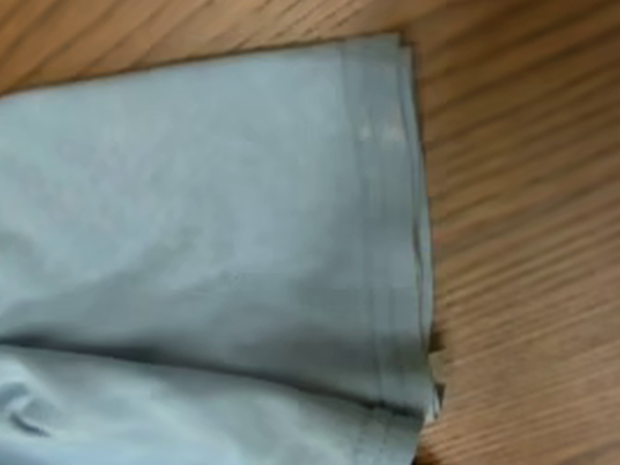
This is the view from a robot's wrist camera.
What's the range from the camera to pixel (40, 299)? 27.9 cm
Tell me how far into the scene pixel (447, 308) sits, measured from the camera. 26.3 cm
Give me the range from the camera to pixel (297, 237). 25.1 cm
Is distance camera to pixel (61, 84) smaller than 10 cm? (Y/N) N
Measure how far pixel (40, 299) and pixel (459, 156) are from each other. 16.0 cm
